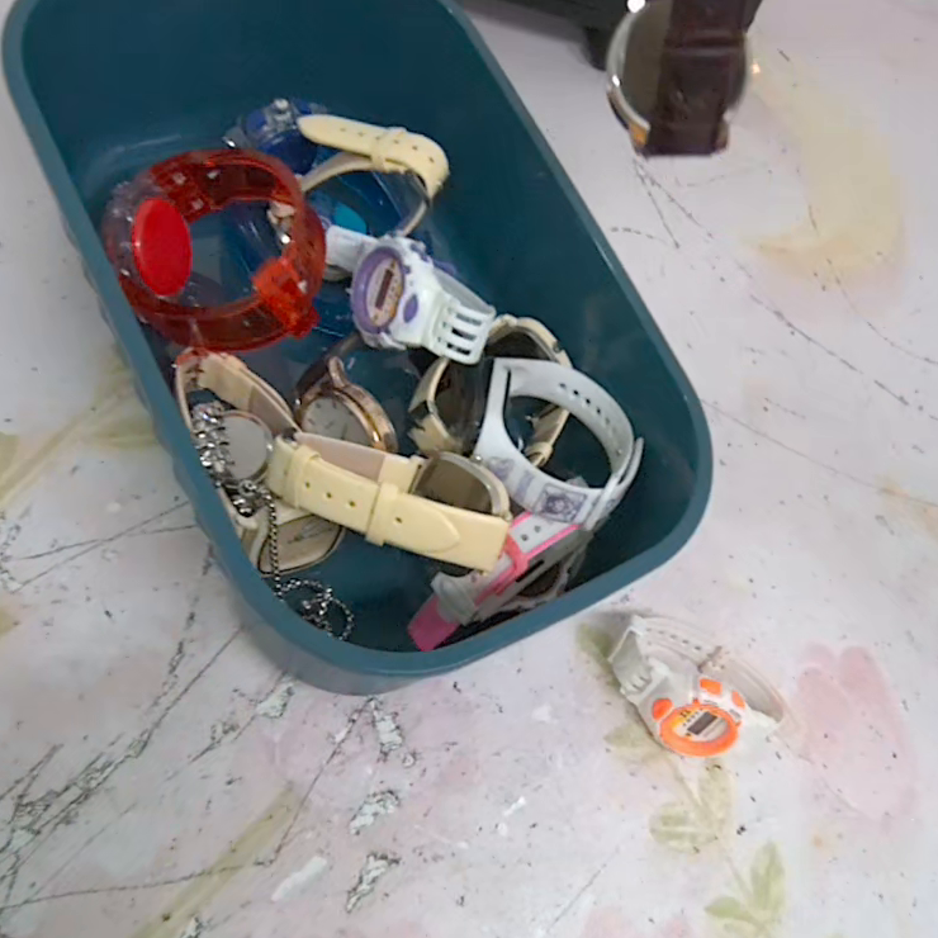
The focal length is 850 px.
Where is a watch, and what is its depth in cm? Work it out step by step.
Position in the image: (378, 492)
Opposite edges: (269, 459), (507, 525)
Size in the image = √((507 - 269)² + (525 - 459)²) = 247 px
Actual size ≈ 7.1 cm
Distance = focal length × actual size / size in the image = 850 × 7.1 / 247 = 24.4 cm
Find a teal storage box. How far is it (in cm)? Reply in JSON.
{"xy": [150, 43], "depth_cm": 29.5}
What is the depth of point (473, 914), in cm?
26.8
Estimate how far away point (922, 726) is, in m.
0.35
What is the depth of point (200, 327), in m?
0.27
